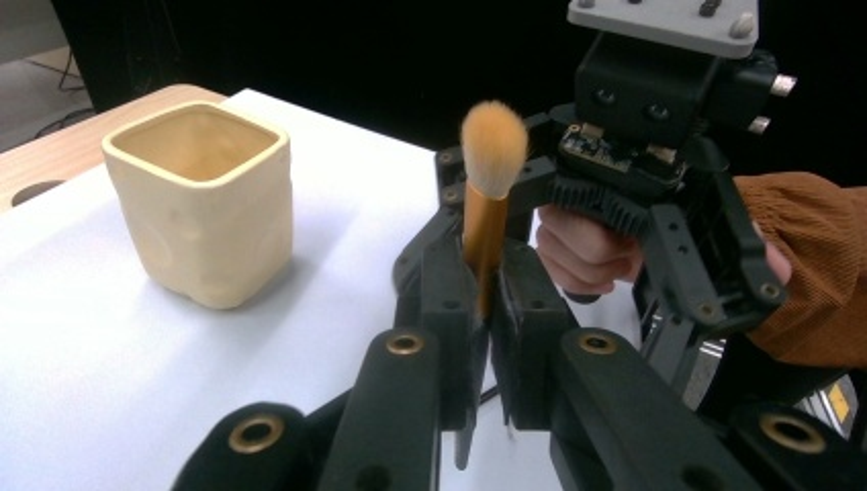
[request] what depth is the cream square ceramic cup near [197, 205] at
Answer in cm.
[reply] Its depth is about 24.0 centimetres.
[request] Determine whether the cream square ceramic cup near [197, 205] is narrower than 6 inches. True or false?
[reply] True
